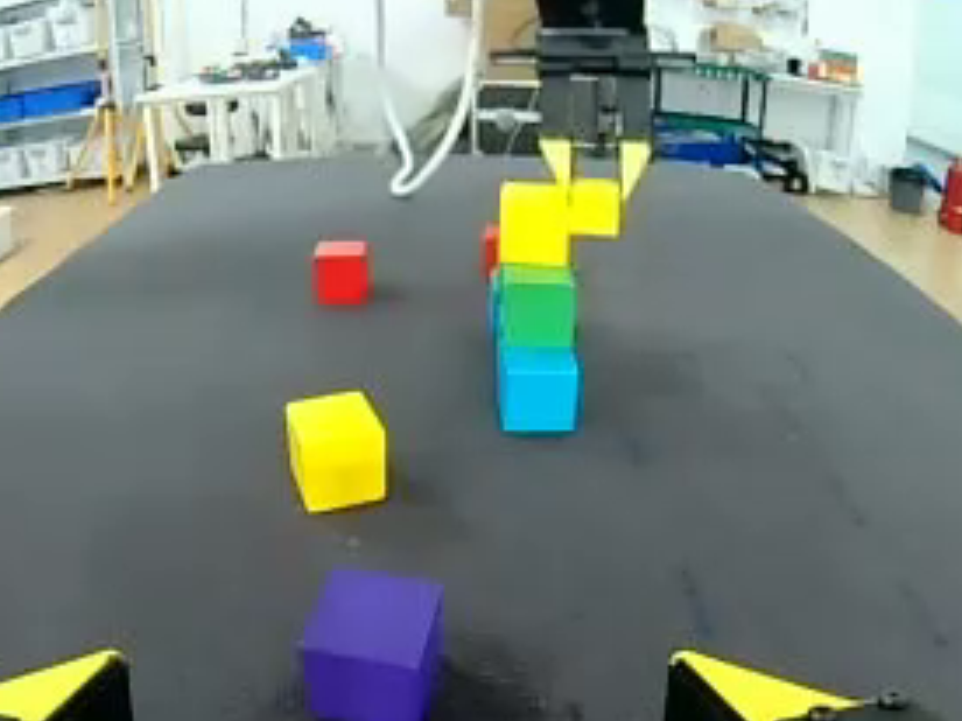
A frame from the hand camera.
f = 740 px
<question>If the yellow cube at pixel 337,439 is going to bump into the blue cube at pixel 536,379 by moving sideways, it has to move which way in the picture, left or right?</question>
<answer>right</answer>
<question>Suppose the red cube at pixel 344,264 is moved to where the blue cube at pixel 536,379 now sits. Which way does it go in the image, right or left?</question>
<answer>right</answer>
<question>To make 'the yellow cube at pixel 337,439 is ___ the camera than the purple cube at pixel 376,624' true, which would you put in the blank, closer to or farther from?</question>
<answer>farther from</answer>
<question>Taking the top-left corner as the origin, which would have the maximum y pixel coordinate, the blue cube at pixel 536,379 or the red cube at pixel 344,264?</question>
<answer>the blue cube</answer>
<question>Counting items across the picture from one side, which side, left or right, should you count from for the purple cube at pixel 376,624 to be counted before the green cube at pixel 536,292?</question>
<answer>left</answer>
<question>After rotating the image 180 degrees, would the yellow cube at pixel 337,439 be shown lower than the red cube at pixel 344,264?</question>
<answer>no</answer>
